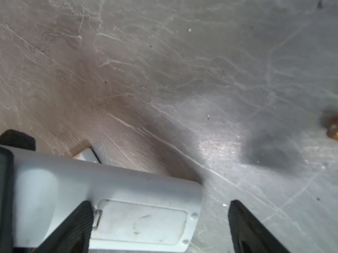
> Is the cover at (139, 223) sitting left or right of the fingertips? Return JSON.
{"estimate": "left"}
